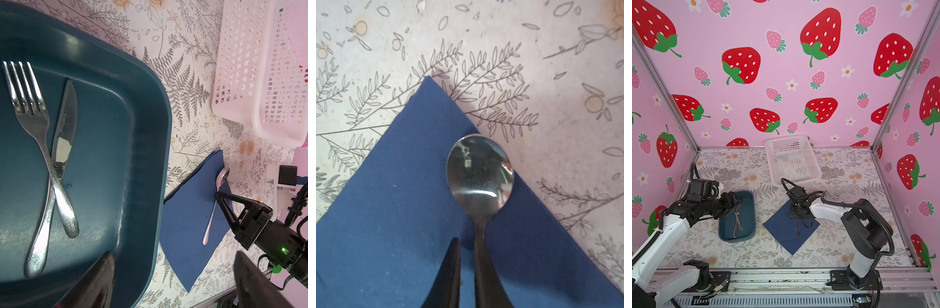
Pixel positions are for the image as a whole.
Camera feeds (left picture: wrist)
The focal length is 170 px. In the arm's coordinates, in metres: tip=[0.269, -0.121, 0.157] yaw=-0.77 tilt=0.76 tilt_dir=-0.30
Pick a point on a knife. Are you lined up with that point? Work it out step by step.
Knife: at (64, 117)
Where the gripper would land, going straight down: (92, 193)
Error right in the picture ~ -0.023 m
Error up in the picture ~ 0.080 m
Picture right, in the arm's axes = (cos(yaw), sin(yaw)) = (cos(-0.77), sin(-0.77)) = (0.718, -0.696)
Picture up, in the arm's axes = (-sin(yaw), cos(yaw)) = (0.696, 0.718)
Move = error right * picture right + error up * picture up = -0.023 * (0.718, -0.696) + 0.080 * (0.696, 0.718) = (0.039, 0.073) m
Goal = tip + move = (0.269, -0.121) + (0.039, 0.073) = (0.308, -0.048) m
Distance to move = sqrt(0.039**2 + 0.073**2) = 0.083 m
Lined up (within 0.02 m)? 0.083 >= 0.02, so no
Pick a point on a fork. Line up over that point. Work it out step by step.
Fork: at (42, 141)
Where the gripper would land, going straight down: (92, 193)
Error right in the picture ~ -0.042 m
Error up in the picture ~ 0.058 m
Picture right, in the arm's axes = (cos(yaw), sin(yaw)) = (cos(-0.77), sin(-0.77)) = (0.718, -0.696)
Picture up, in the arm's axes = (-sin(yaw), cos(yaw)) = (0.696, 0.718)
Move = error right * picture right + error up * picture up = -0.042 * (0.718, -0.696) + 0.058 * (0.696, 0.718) = (0.010, 0.071) m
Goal = tip + move = (0.269, -0.121) + (0.010, 0.071) = (0.279, -0.050) m
Distance to move = sqrt(0.010**2 + 0.071**2) = 0.072 m
Lined up before moving (within 0.02 m)? 0.072 >= 0.02, so no
